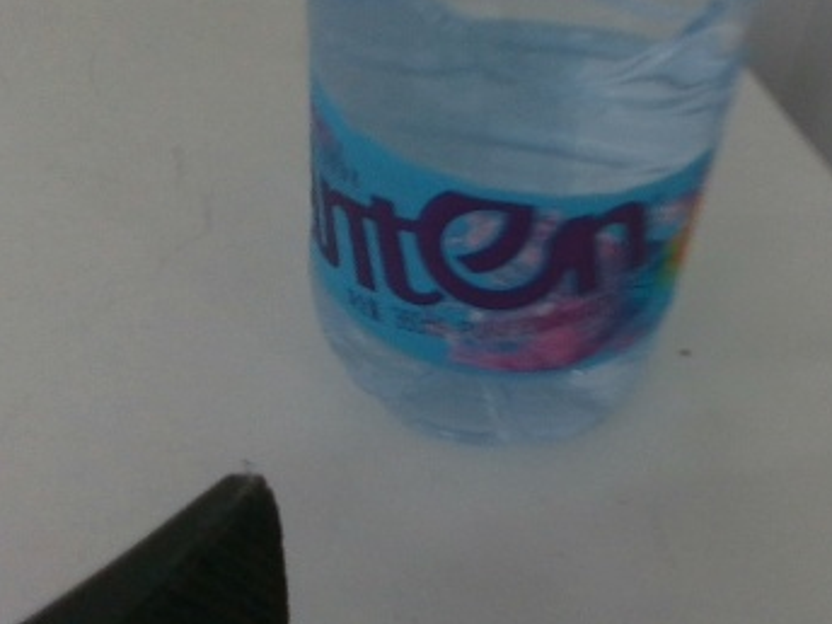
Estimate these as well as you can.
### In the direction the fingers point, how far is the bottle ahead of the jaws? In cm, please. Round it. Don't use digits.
Three centimetres.

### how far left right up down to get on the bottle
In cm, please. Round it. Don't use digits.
Left two centimetres, up three centimetres.

